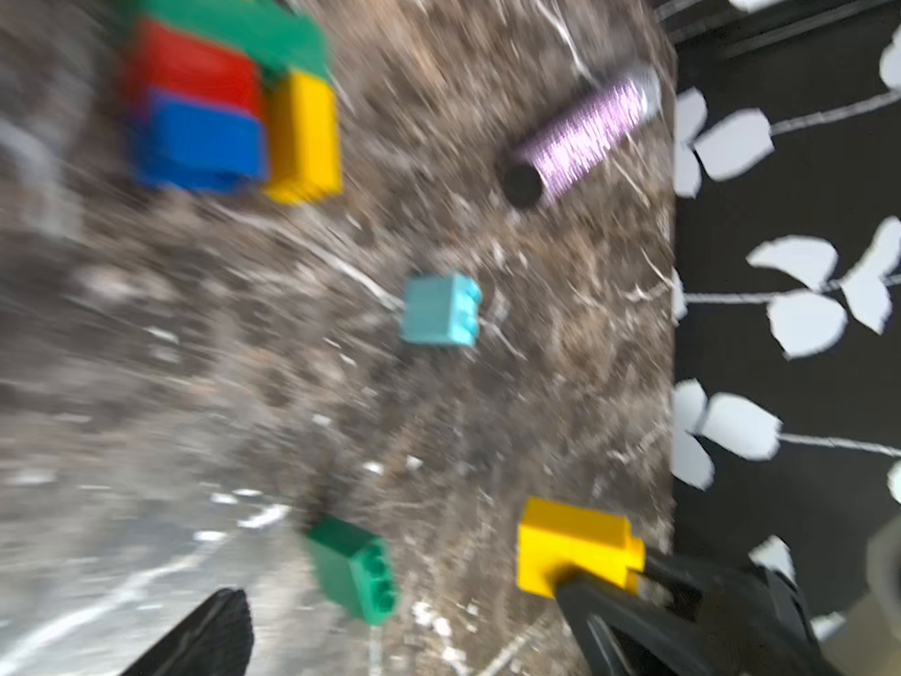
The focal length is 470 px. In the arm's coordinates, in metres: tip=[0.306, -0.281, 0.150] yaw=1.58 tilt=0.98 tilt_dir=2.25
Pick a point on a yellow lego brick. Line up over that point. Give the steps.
Yellow lego brick: at (571, 539)
Where the gripper would land: (208, 499)
Offset right in the picture ≈ 0.081 m
Offset up in the picture ≈ -0.012 m
Picture right, in the arm's axes = (cos(yaw), sin(yaw)) = (cos(1.58), sin(1.58)) = (-0.009, 1.000)
Picture up, in the arm's axes = (-sin(yaw), cos(yaw)) = (-1.000, -0.009)
Move = offset right * picture right + offset up * picture up = 0.081 * (-0.009, 1.000) + (-0.012) * (-1.000, -0.009) = (0.011, 0.081) m
Target = tip + move = (0.306, -0.281) + (0.011, 0.081) = (0.317, -0.200) m
Length of the move = sqrt(0.011^2 + 0.081^2) = 0.082 m
Already lined up (within 0.02 m)? 0.082 >= 0.02, so no
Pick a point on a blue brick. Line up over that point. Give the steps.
Blue brick: at (441, 299)
Where the gripper would land: (208, 499)
Offset right in the picture ≈ 0.097 m
Offset up in the picture ≈ 0.082 m
Picture right, in the arm's axes = (cos(yaw), sin(yaw)) = (cos(1.58), sin(1.58)) = (-0.009, 1.000)
Picture up, in the arm's axes = (-sin(yaw), cos(yaw)) = (-1.000, -0.009)
Move = offset right * picture right + offset up * picture up = 0.097 * (-0.009, 1.000) + 0.082 * (-1.000, -0.009) = (-0.083, 0.096) m
Target = tip + move = (0.306, -0.281) + (-0.083, 0.096) = (0.223, -0.185) m
Length of the move = sqrt((-0.083)^2 + 0.096^2) = 0.127 m
Already lined up (within 0.02 m)? 0.127 >= 0.02, so no
